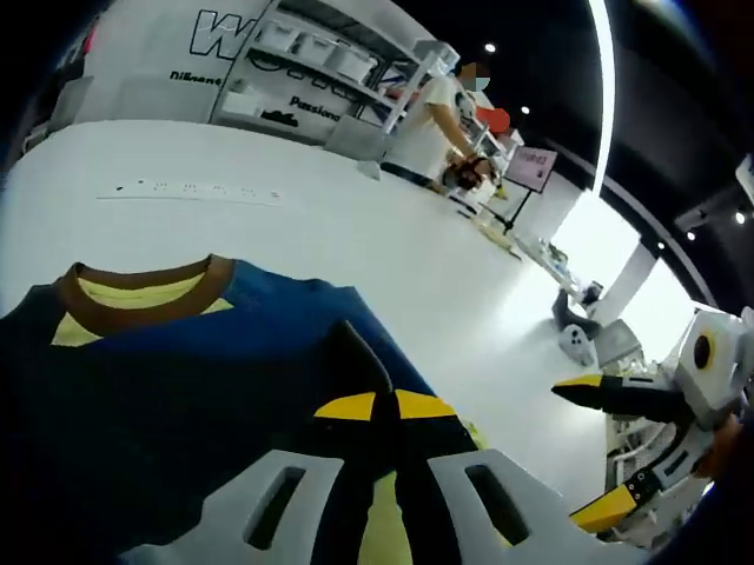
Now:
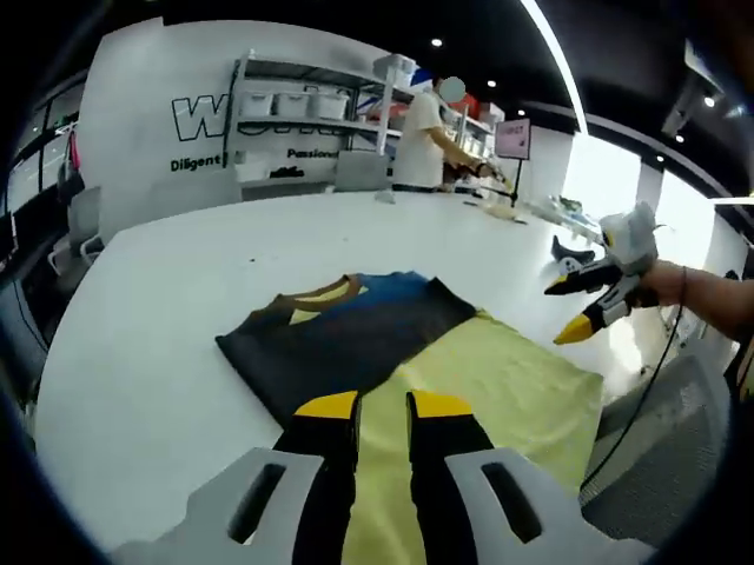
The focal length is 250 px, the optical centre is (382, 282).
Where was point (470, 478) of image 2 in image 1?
on the gripper
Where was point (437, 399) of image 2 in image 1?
on the gripper
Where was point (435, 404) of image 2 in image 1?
on the gripper
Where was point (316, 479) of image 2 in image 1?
on the gripper
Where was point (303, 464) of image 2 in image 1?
on the gripper
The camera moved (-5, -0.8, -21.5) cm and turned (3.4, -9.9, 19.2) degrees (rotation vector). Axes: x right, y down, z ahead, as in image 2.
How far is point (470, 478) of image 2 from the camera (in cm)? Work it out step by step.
Match in image 1: it moves with the camera, so can't triangulate
Estimated depth ≈ 4.1 cm
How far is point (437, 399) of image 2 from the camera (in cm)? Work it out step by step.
Match in image 1: it moves with the camera, so can't triangulate
Estimated depth ≈ 8.7 cm
